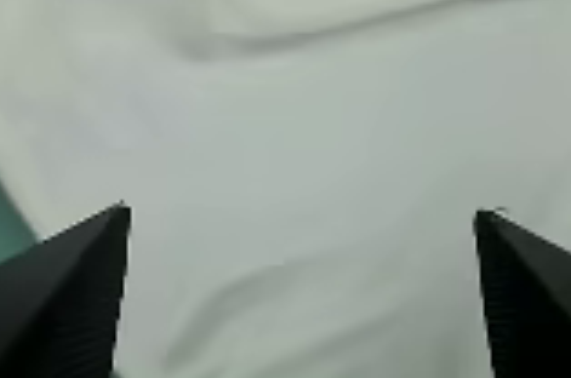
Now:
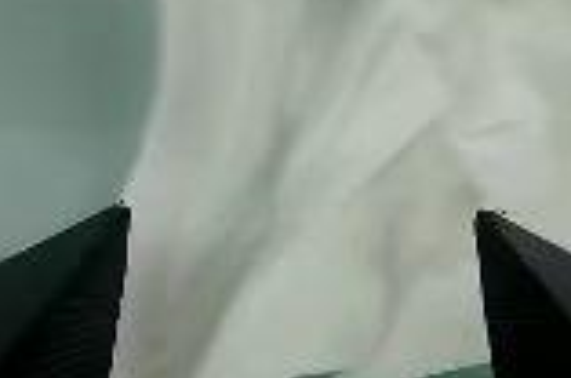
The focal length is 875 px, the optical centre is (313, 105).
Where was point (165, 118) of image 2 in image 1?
out of view
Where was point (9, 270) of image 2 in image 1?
on the gripper
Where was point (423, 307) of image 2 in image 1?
out of view
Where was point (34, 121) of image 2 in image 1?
out of view
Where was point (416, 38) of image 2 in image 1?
out of view
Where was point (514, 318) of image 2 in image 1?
on the gripper
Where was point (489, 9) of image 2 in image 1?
out of view
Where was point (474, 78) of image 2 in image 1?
out of view
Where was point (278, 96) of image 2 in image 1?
out of view
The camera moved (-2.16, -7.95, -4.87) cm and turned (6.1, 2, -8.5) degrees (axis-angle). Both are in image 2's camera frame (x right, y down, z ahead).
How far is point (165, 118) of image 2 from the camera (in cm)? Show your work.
In image 1: out of view, so can't triangulate
Depth by eye ≈ 23.3 cm
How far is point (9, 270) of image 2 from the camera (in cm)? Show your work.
In image 1: it moves with the camera, so can't triangulate
Depth by eye ≈ 9.4 cm
